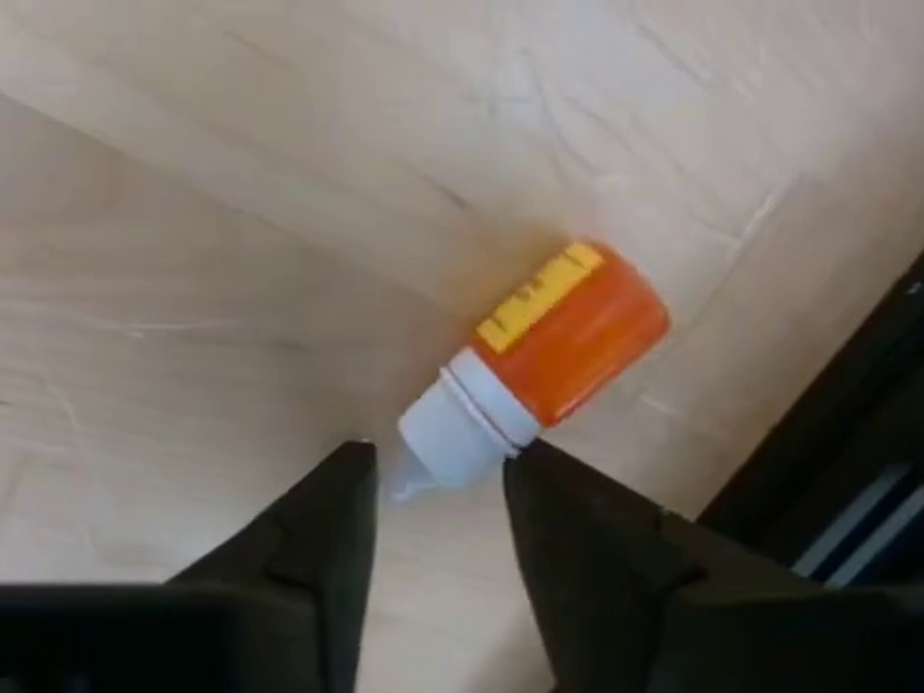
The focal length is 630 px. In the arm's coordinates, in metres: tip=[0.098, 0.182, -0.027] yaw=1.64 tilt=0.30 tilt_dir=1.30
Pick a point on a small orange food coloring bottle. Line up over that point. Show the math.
Small orange food coloring bottle: at (539, 366)
Going straight down, the gripper lands at: (437, 455)
Error right in the image ≈ 0.006 m
Error up in the image ≈ 0.027 m
Image right, in the arm's axes = (cos(yaw), sin(yaw)) = (cos(1.64), sin(1.64)) = (-0.069, 0.998)
Image up, in the arm's axes = (-sin(yaw), cos(yaw)) = (-0.998, -0.069)
Move = error right × image right + error up × image up = 0.006 × (-0.069, 0.998) + 0.027 × (-0.998, -0.069) = (-0.027, 0.004) m
New position = tip + move = (0.098, 0.182) + (-0.027, 0.004) = (0.071, 0.186) m
Distance to move = √((-0.027)² + 0.004²) = 0.027 m
Already lined up (within 0.02 m)? 0.027 ≥ 0.02, so no
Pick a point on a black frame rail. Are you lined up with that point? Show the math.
Black frame rail: at (896, 443)
Going straight down, the gripper lands at: (437, 455)
Error right in the image ≈ 0.074 m
Error up in the image ≈ 0.004 m
Image right, in the arm's axes = (cos(yaw), sin(yaw)) = (cos(1.64), sin(1.64)) = (-0.069, 0.998)
Image up, in the arm's axes = (-sin(yaw), cos(yaw)) = (-0.998, -0.069)
Move = error right × image right + error up × image up = 0.074 × (-0.069, 0.998) + 0.004 × (-0.998, -0.069) = (-0.009, 0.074) m
New position = tip + move = (0.098, 0.182) + (-0.009, 0.074) = (0.089, 0.256) m
Distance to move = √((-0.009)² + 0.074²) = 0.075 m
Lined up (within 0.02 m)? 0.075 ≥ 0.02, so no
